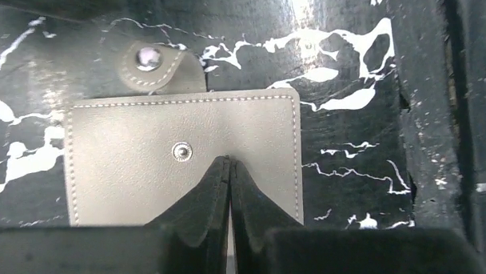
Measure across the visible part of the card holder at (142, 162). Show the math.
Actual size ≈ 11.3 cm
Edge pixels: (66, 157), (300, 155)
Apparent size = √((300 - 66)² + (157 - 155)²) = 234 px
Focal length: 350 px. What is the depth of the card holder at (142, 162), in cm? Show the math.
Distance = focal length × actual size / apparent size = 350 × 11.3 / 234 = 16.9 cm
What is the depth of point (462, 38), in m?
0.164
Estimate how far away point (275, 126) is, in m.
0.164
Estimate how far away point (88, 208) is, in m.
0.170
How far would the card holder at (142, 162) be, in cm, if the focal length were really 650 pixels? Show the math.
Distance = focal length × actual size / apparent size = 650 × 11.3 / 234 = 31.4 cm
